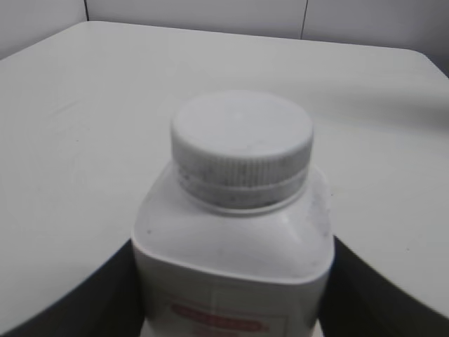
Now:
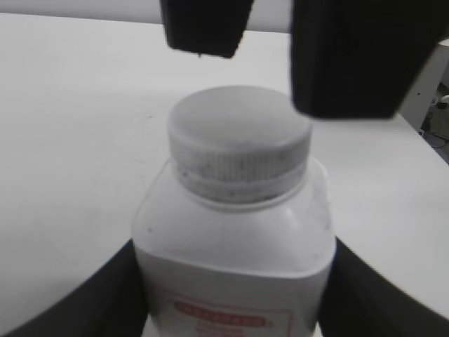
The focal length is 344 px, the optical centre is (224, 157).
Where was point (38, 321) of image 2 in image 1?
on the gripper
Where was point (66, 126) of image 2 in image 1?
[161, 128]
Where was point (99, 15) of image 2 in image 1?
[188, 26]
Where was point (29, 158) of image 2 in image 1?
[130, 155]
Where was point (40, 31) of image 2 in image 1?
[136, 40]
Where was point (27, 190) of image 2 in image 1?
[129, 184]
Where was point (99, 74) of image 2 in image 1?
[189, 81]
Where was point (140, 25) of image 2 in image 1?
[225, 37]
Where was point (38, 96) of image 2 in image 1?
[136, 99]
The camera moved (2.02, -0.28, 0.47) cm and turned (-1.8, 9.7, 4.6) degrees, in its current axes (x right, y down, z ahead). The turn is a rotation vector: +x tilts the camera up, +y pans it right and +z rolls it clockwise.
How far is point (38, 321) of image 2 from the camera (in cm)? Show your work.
Match in image 1: it moves with the camera, so can't triangulate
Depth ≈ 7.2 cm
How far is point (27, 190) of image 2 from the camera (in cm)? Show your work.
Match in image 1: (129, 184)
Lens distortion: small
Without the rotation = (129, 184) rotated by (1.8, -9.7, -4.6) degrees = (65, 185)
Disparity in x = 65 - 27 = 38 px
Pixels from centre = 65 - 224 = -159 px
Depth = (focal length * move right - pixels from centre * move ahead) / disparity = (344 * 2.02 - (-159) * 0.47) / 38 = (694.88 - (-74.73)) / 38 = 769.61 / 38 = 20.3 cm
